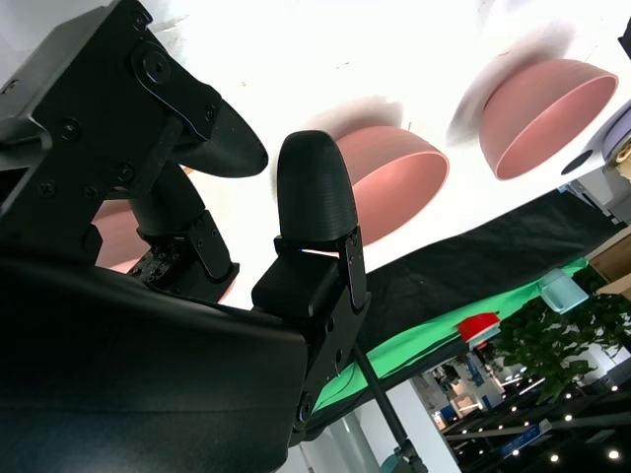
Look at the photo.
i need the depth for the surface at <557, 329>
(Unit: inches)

About 139.1 in.

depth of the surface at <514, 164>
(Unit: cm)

39.4 cm.

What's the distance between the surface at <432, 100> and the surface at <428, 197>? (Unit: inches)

It's about 3.4 in.

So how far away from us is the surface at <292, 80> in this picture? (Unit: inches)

Its depth is about 9.6 in.

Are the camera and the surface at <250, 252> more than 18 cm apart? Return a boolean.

True

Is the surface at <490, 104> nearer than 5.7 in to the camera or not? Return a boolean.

False

